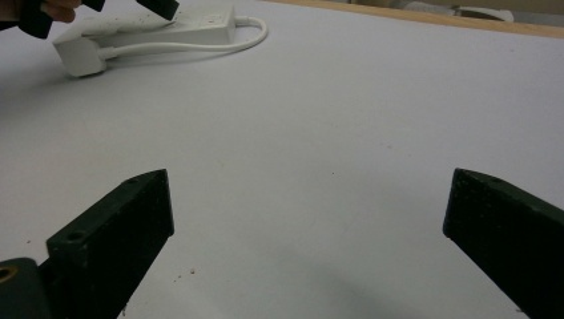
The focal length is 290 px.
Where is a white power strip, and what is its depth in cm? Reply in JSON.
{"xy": [100, 39], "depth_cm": 34.0}
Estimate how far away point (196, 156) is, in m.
0.211
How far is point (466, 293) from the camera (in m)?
0.130
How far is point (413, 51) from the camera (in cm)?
30.0
